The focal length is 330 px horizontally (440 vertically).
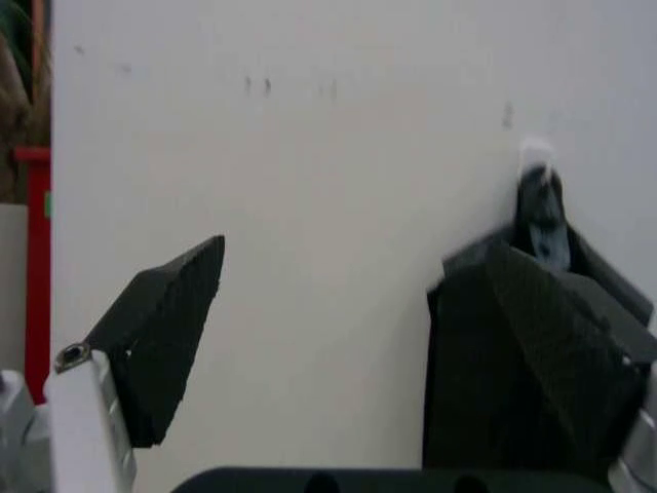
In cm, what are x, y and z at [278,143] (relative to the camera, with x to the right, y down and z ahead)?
(-7.5, -12.2, 51.2)

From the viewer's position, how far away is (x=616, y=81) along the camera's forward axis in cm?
50.6

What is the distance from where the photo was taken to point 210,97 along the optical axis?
0.507 m

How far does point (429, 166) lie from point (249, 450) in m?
0.443

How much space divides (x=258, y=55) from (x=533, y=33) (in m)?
0.421

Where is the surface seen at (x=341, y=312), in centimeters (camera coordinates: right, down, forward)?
(2.2, 7.5, 52.5)

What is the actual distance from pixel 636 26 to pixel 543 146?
0.620ft

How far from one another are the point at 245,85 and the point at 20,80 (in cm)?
74.9

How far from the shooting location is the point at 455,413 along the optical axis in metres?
0.495

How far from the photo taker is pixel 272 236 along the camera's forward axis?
0.519 m

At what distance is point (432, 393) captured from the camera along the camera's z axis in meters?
0.499

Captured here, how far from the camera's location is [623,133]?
51.0 centimetres

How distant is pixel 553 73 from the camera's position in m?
0.507

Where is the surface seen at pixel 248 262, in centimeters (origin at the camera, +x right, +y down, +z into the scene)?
(-12.3, 1.5, 52.1)

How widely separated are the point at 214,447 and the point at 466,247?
0.470 metres

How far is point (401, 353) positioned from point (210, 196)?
0.353 meters

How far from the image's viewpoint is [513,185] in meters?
0.516

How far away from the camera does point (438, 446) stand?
497 mm
